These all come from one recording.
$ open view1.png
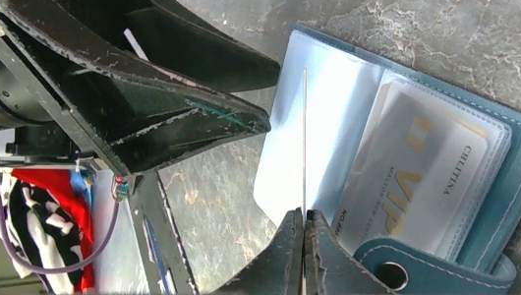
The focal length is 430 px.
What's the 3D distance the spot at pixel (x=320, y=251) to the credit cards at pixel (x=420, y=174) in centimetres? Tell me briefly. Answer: About 6.5 cm apart.
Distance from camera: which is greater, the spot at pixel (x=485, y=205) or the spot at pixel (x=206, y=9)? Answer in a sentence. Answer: The spot at pixel (x=206, y=9) is more distant.
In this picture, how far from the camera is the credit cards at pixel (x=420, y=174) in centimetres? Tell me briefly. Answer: Maybe 14.6 cm.
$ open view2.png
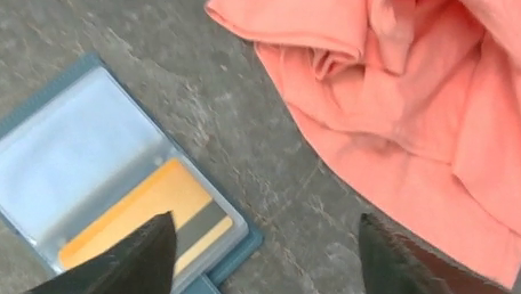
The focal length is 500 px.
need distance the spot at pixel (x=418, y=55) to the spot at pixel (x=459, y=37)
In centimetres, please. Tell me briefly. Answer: Somewhere around 4.1 cm.
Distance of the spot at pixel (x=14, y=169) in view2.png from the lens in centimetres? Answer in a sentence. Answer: It's about 27.9 cm away.
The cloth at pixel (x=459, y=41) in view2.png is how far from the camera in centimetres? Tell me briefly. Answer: 32.5 cm from the camera.
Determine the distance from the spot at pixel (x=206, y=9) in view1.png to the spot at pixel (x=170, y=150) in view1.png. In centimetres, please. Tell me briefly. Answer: ~18.9 cm
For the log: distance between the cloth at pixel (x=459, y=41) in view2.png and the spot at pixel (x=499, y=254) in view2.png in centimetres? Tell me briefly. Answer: Just about 14.2 cm.
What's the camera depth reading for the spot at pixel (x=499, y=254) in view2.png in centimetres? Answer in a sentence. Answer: The spot at pixel (x=499, y=254) in view2.png sits about 30.9 cm away.
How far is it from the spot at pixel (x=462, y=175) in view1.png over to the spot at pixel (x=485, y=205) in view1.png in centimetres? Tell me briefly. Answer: approx 1.2 cm
